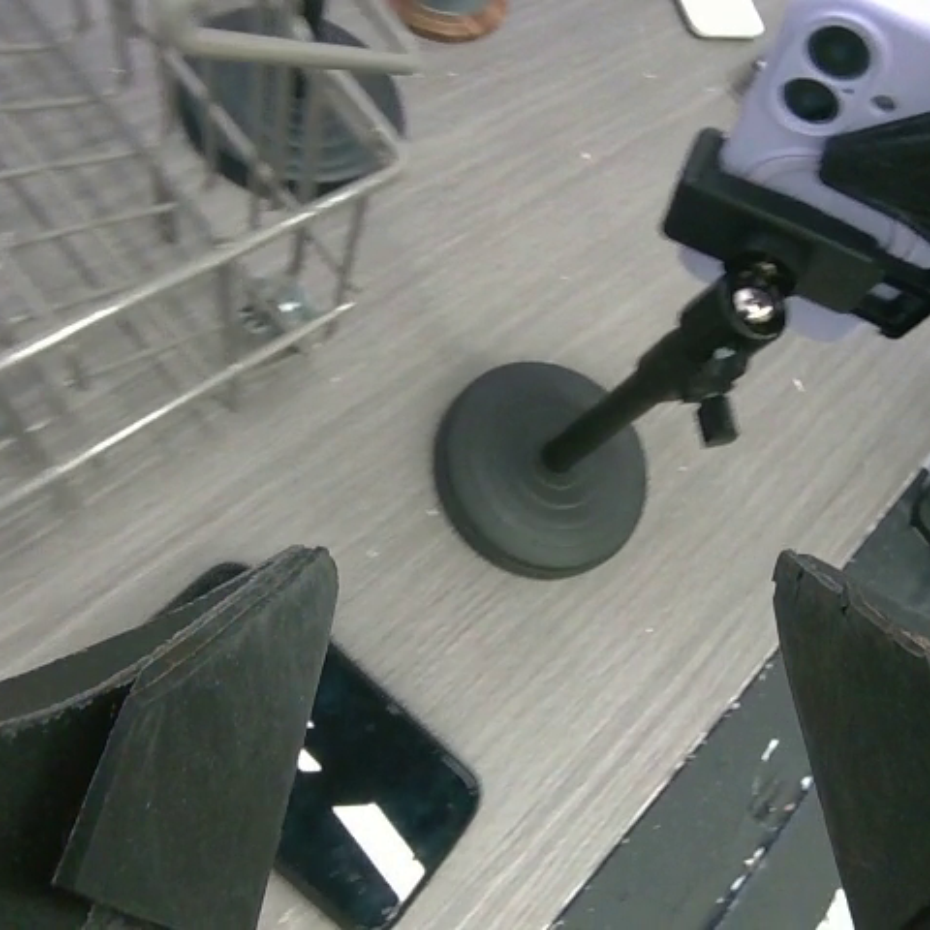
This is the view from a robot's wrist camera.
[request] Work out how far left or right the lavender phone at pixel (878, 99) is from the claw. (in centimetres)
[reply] From here, 8.0 centimetres right.
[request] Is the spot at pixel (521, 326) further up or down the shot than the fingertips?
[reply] In the shot, the spot at pixel (521, 326) appears further up.
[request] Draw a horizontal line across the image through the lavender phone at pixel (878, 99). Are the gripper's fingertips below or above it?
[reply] The gripper's fingertips appear below the lavender phone at pixel (878, 99) in the image.
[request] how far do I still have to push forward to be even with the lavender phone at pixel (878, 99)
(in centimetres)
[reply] 10.5 centimetres from the fingertips.
